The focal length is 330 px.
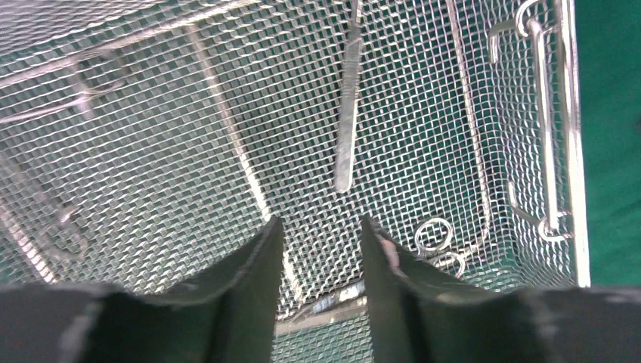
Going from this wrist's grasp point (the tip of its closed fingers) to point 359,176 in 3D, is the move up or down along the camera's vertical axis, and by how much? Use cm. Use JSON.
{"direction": "up", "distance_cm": 2.3}

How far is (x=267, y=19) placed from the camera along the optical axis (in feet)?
0.634

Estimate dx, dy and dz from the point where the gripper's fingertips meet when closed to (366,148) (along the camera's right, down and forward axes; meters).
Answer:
(0.030, -0.041, 0.072)

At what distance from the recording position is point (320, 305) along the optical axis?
0.249m

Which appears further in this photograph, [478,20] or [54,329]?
[478,20]

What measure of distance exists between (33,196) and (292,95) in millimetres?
178

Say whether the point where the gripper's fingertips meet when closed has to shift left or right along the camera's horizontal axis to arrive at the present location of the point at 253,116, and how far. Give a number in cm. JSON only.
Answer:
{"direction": "left", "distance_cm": 4.4}

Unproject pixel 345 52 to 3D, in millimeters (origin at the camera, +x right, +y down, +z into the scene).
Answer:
(12, -81, 202)

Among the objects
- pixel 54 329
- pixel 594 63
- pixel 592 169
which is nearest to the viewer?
pixel 54 329

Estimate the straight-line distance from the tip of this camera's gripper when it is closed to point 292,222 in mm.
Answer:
84

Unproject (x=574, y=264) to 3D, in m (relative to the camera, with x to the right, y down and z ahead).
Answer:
(0.141, 0.047, 0.184)

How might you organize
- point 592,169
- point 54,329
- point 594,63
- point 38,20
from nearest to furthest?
point 54,329, point 38,20, point 594,63, point 592,169

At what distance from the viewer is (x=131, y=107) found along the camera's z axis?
19.8 cm

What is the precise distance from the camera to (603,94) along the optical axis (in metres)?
0.226

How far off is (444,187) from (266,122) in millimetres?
132

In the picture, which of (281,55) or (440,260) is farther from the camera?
(440,260)

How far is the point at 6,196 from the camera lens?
20.5 centimetres

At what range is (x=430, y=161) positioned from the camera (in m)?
0.228

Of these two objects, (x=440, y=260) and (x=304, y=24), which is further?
(x=440, y=260)

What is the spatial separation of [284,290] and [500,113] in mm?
196

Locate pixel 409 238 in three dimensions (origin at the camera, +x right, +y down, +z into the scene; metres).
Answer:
(0.062, 0.041, 0.241)

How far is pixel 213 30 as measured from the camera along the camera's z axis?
192 millimetres

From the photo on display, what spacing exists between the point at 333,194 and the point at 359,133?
45 millimetres

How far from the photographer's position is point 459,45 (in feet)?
0.681

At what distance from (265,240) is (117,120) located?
0.152 metres

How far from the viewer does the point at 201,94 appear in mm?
201

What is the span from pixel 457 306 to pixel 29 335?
0.046m
